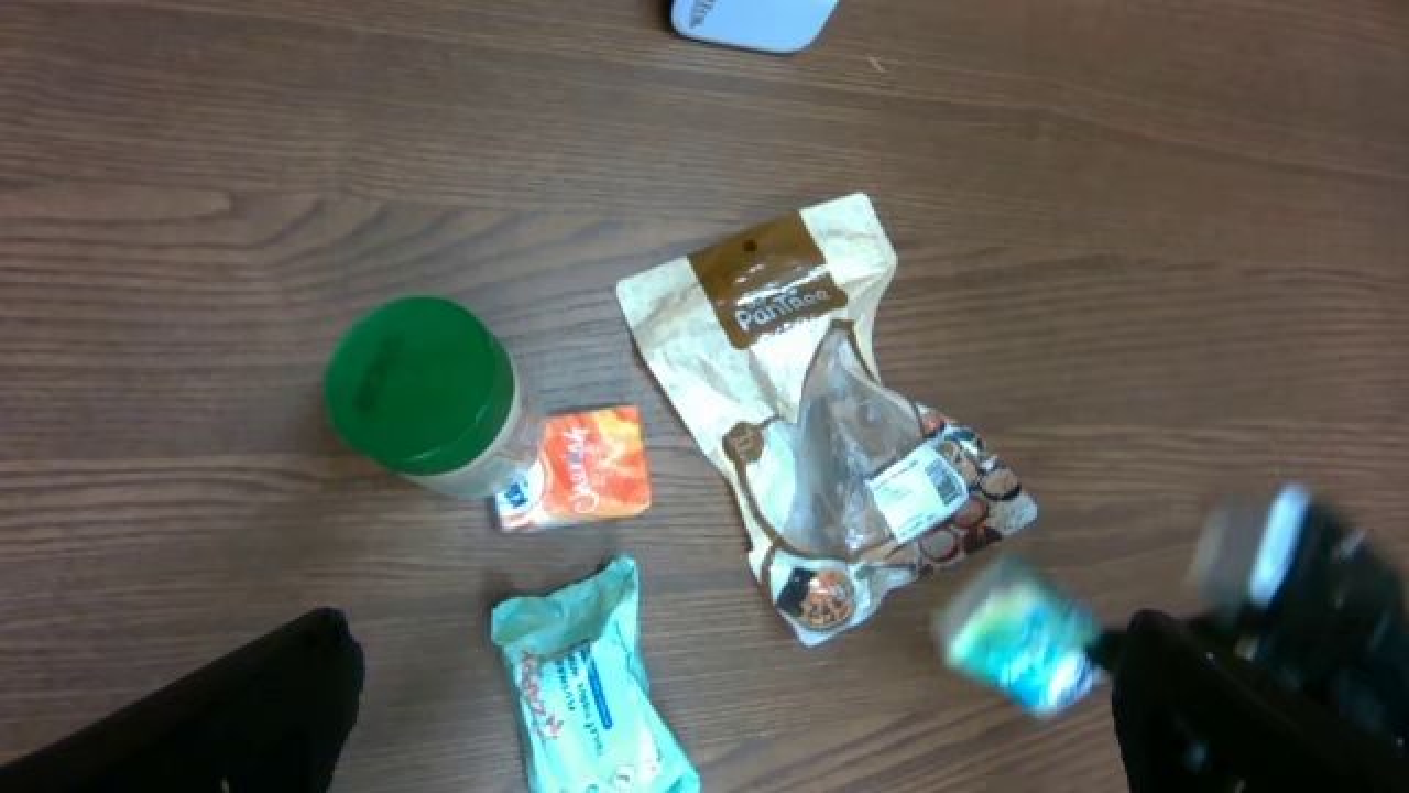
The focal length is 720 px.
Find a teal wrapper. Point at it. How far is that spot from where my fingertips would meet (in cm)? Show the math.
Where the fingertips would meet: at (699, 651), depth ≈ 9.5 cm
Teal wrapper: at (599, 741), depth ≈ 33.4 cm
Ahead = object depth − fingertip depth = 33.4 − 9.5 = 23.9 cm
Right of the fingertips ≈ -4.9 cm
Down from the fingertips ≈ 12.7 cm
Distance = √(ahead² + right² + down²) = √(23.9² + (-4.9)² + 12.7²) = 27.5 cm
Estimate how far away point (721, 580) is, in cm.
38.8
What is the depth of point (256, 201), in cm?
33.5
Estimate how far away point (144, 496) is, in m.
0.31
